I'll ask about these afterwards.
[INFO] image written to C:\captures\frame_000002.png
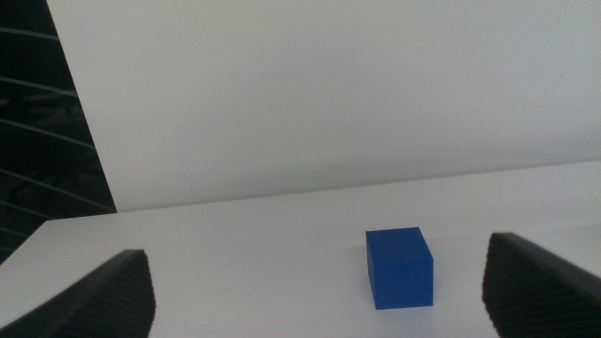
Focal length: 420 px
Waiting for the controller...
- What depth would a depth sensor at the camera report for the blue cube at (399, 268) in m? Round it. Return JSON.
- {"estimate_m": 0.35}
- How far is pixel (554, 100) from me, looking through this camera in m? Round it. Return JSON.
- {"estimate_m": 0.60}
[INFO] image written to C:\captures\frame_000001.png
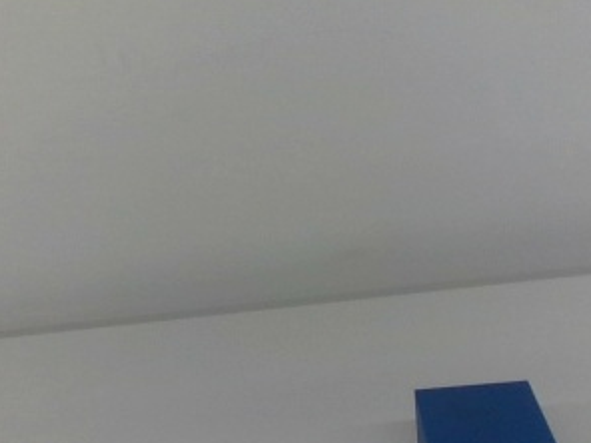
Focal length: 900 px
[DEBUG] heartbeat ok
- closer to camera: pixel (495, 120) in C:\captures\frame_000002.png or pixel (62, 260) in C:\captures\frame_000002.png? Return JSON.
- {"estimate": "pixel (62, 260) in C:\\captures\\frame_000002.png"}
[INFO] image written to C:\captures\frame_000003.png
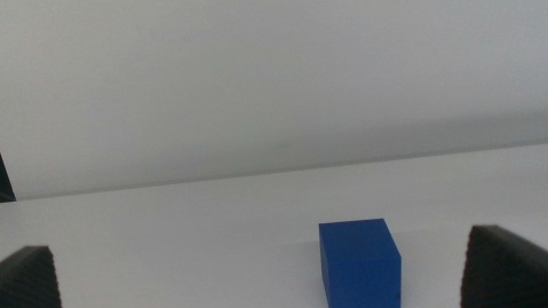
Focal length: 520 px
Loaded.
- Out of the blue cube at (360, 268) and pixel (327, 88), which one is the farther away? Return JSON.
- {"estimate": "pixel (327, 88)"}
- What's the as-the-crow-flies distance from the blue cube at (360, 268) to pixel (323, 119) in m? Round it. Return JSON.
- {"estimate_m": 0.30}
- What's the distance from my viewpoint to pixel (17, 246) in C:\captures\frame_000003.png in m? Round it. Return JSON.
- {"estimate_m": 0.50}
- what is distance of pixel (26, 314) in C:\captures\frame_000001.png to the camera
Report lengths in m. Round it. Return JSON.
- {"estimate_m": 0.64}
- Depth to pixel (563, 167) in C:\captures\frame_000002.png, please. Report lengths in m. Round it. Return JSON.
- {"estimate_m": 0.58}
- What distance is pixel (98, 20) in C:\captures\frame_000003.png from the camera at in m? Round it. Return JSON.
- {"estimate_m": 0.56}
